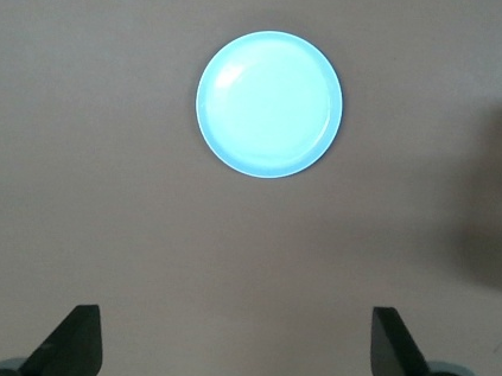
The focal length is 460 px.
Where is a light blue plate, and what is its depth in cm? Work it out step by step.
Pixel: (269, 97)
Opposite edges: (236, 170), (302, 39)
Size in the image = sqrt((302 - 236)**2 + (170 - 39)**2) = 147 px
True size ~ 18.7 cm
Depth = focal length * true size / size in the image = 460 * 18.7 / 147 = 58.5 cm
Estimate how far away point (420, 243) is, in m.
0.619
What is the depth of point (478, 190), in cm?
60.8
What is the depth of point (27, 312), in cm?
64.8
